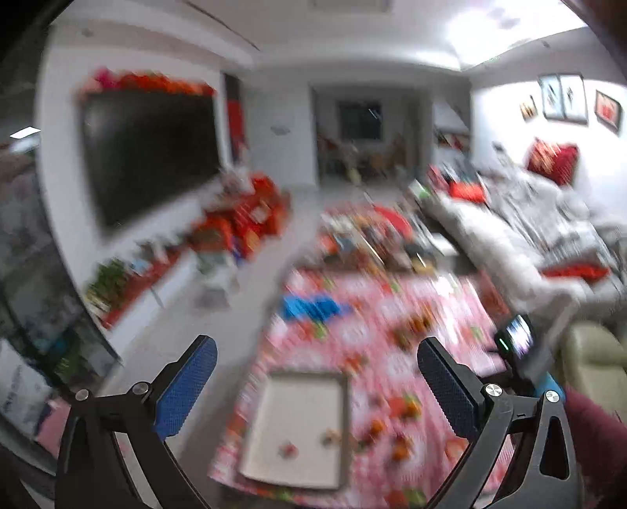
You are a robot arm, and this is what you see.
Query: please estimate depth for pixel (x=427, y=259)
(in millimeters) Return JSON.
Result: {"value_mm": 1063}
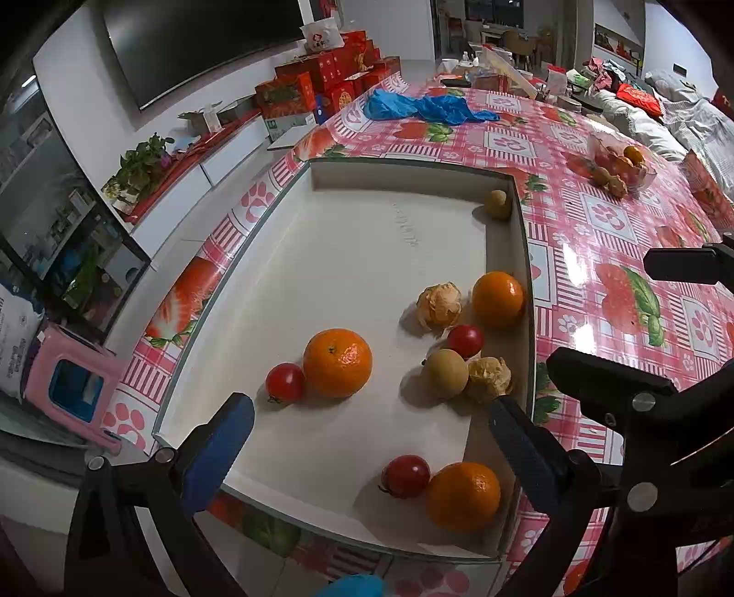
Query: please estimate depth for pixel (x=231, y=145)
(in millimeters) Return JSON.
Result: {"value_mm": 1338}
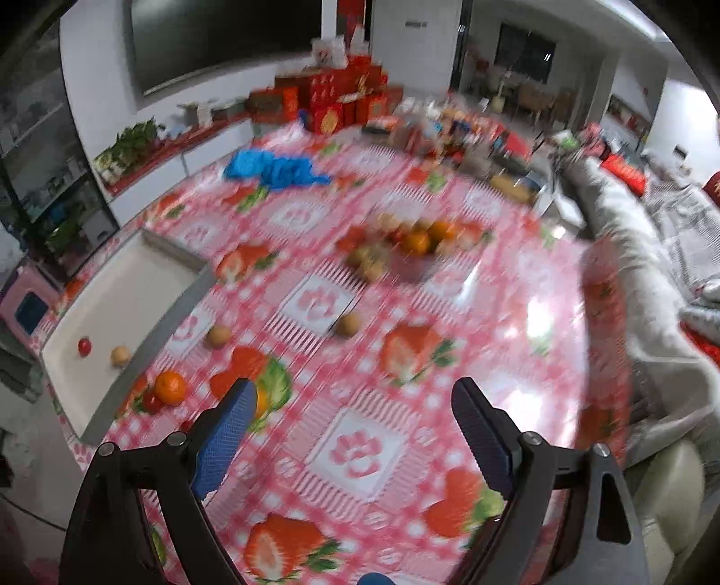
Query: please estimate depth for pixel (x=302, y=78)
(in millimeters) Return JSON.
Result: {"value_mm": 1428}
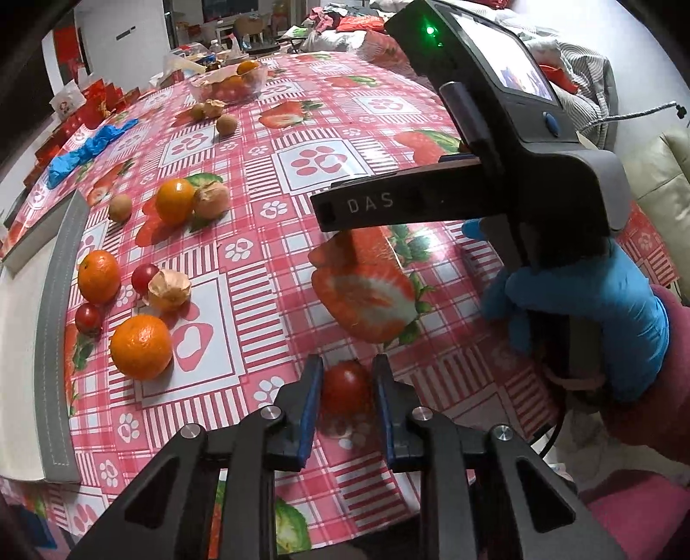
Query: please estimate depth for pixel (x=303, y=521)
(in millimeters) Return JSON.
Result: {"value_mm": 90}
